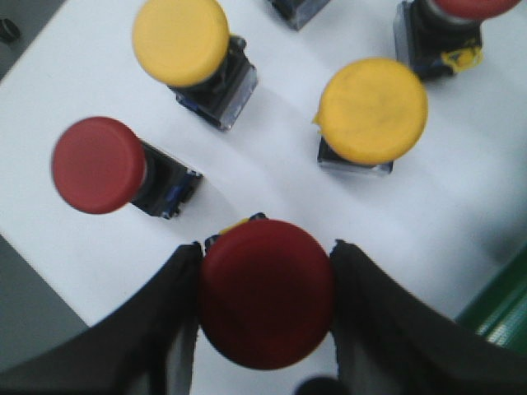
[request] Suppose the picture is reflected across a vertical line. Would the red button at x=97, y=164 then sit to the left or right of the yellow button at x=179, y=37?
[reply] right
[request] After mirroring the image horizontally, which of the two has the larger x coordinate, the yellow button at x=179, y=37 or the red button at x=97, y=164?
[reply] the red button
